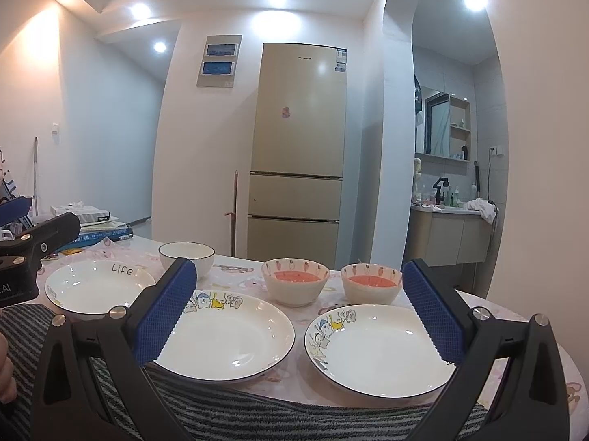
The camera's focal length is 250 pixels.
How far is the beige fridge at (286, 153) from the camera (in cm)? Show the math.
Real size: about 50.8 cm
Endpoints: (252, 151), (342, 158)
Apparent size = sqrt((342 - 252)^2 + (158 - 151)^2) = 90 px
Distance from the camera = focal length * real size / apparent size = 250 * 50.8 / 90 = 141.1 cm
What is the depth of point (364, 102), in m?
1.866
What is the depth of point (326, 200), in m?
1.398
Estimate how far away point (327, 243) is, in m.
1.405
